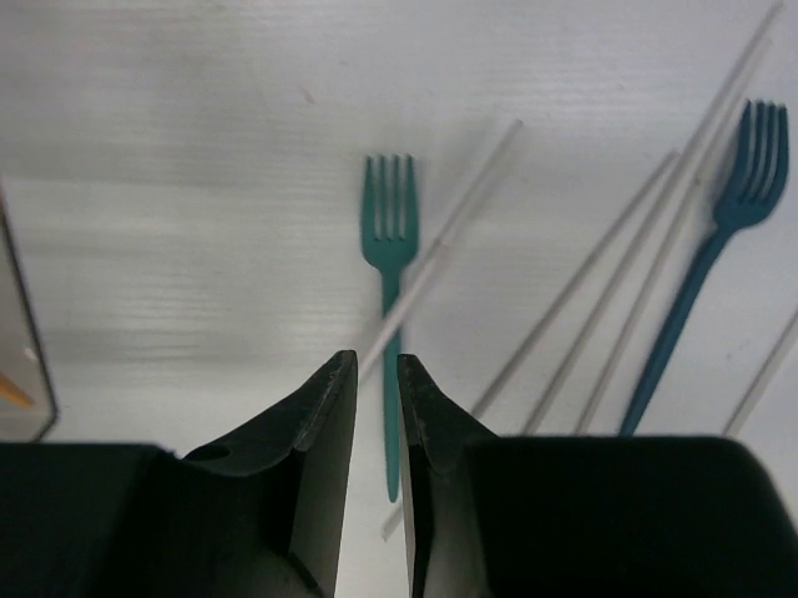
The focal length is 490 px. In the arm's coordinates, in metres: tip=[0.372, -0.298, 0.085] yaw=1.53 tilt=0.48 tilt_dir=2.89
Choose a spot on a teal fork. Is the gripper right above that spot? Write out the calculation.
Teal fork: at (389, 218)
Going straight down, the gripper lands at: (365, 289)
Gap right in the image: about 0.009 m
Gap up in the image: about 0.030 m
Image right, in the arm's axes = (cos(yaw), sin(yaw)) = (cos(1.53), sin(1.53)) = (0.041, 0.999)
Image up, in the arm's axes = (-sin(yaw), cos(yaw)) = (-0.999, 0.041)
Move = gap right * image right + gap up * image up = 0.009 * (0.041, 0.999) + 0.030 * (-0.999, 0.041) = (-0.030, 0.010) m
Goal = tip + move = (0.372, -0.298) + (-0.030, 0.010) = (0.342, -0.288) m
Distance to move = sqrt((-0.030)^2 + 0.010^2) = 0.032 m
Lined up (within 0.02 m)? 0.032 >= 0.02, so no
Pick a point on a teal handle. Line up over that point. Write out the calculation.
Teal handle: at (392, 280)
Going straight down, the gripper lands at: (365, 289)
Gap right in the image: about 0.011 m
Gap up in the image: about 0.004 m
Image right, in the arm's axes = (cos(yaw), sin(yaw)) = (cos(1.53), sin(1.53)) = (0.041, 0.999)
Image up, in the arm's axes = (-sin(yaw), cos(yaw)) = (-0.999, 0.041)
Move = gap right * image right + gap up * image up = 0.011 * (0.041, 0.999) + 0.004 * (-0.999, 0.041) = (-0.004, 0.011) m
Goal = tip + move = (0.372, -0.298) + (-0.004, 0.011) = (0.368, -0.287) m
Distance to move = sqrt((-0.004)^2 + 0.011^2) = 0.012 m
Lined up before the move (within 0.02 m)? 0.012 < 0.02, so yes
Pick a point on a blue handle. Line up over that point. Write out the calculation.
Blue handle: at (713, 246)
Going straight down, the gripper lands at: (365, 289)
Gap right in the image: about 0.142 m
Gap up in the image: about 0.019 m
Image right, in the arm's axes = (cos(yaw), sin(yaw)) = (cos(1.53), sin(1.53)) = (0.041, 0.999)
Image up, in the arm's axes = (-sin(yaw), cos(yaw)) = (-0.999, 0.041)
Move = gap right * image right + gap up * image up = 0.142 * (0.041, 0.999) + 0.019 * (-0.999, 0.041) = (-0.013, 0.143) m
Goal = tip + move = (0.372, -0.298) + (-0.013, 0.143) = (0.359, -0.155) m
Distance to move = sqrt((-0.013)^2 + 0.143^2) = 0.144 m
Lined up before the move (within 0.02 m)? 0.144 >= 0.02, so no
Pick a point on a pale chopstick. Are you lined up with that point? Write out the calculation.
Pale chopstick: at (475, 193)
Going straight down, the gripper lands at: (365, 289)
Gap right in the image: about 0.042 m
Gap up in the image: about 0.040 m
Image right, in the arm's axes = (cos(yaw), sin(yaw)) = (cos(1.53), sin(1.53)) = (0.041, 0.999)
Image up, in the arm's axes = (-sin(yaw), cos(yaw)) = (-0.999, 0.041)
Move = gap right * image right + gap up * image up = 0.042 * (0.041, 0.999) + 0.040 * (-0.999, 0.041) = (-0.038, 0.044) m
Goal = tip + move = (0.372, -0.298) + (-0.038, 0.044) = (0.334, -0.254) m
Distance to move = sqrt((-0.038)^2 + 0.044^2) = 0.058 m
Lined up (within 0.02 m)? 0.058 >= 0.02, so no
